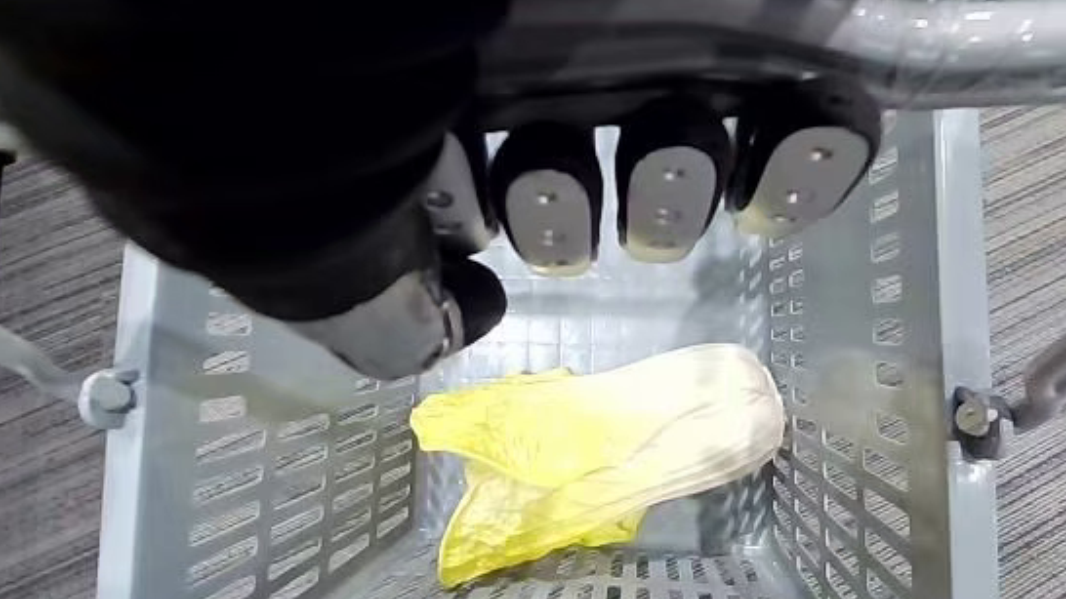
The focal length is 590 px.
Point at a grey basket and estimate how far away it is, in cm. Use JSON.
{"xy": [822, 586], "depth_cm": 26.4}
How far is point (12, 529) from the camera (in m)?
0.612
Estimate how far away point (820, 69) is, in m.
0.076
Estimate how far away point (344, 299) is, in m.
0.079
